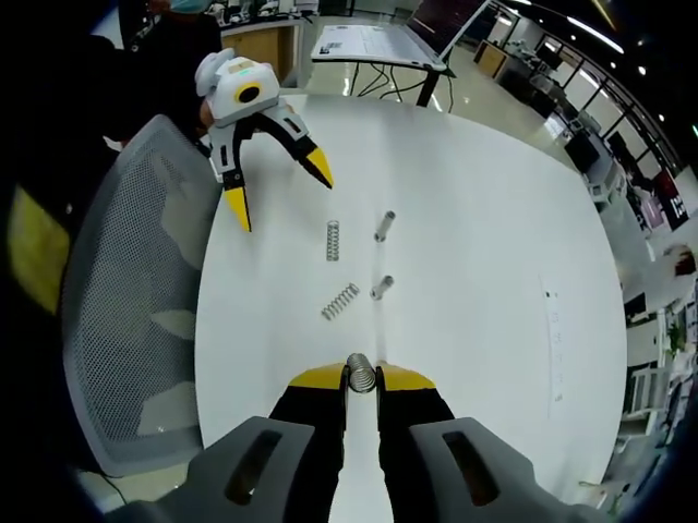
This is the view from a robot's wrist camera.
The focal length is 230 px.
**Question:** What distance separates point column 488, row 292 from the camera? Give it in centimeters. Number only.
**Answer:** 31.2

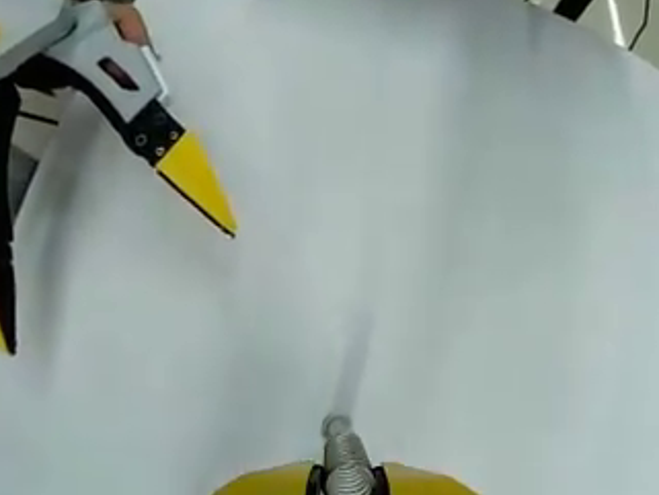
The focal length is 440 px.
**Question:** What distance separates point column 267, row 210 from the camera? Give it in centimeters. Number only.
**Answer:** 25.9

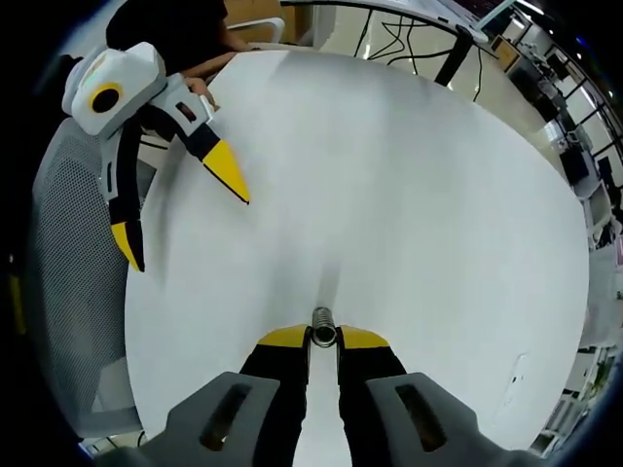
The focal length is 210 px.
**Question:** What distance separates point column 288, row 121 from the camera? Give it in centimeters. Number only.
**Answer:** 21.5

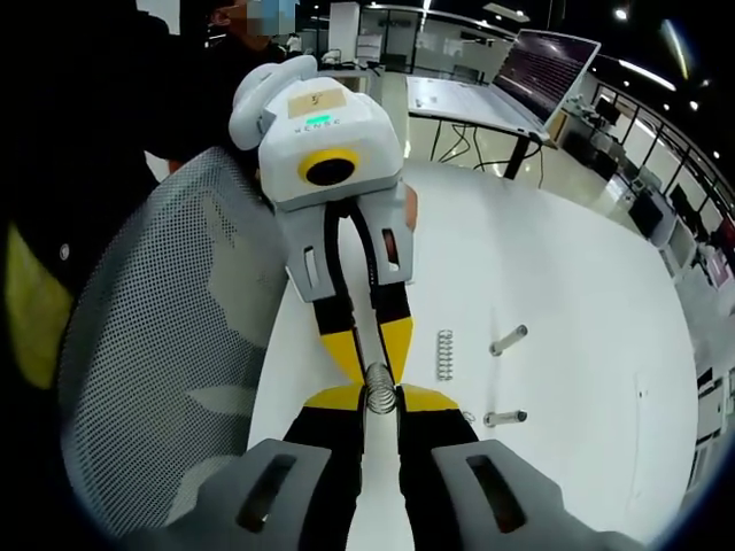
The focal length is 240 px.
**Question:** What distance separates point column 194, row 177 from the camera? Give it in centimeters. Number only.
**Answer:** 16.3

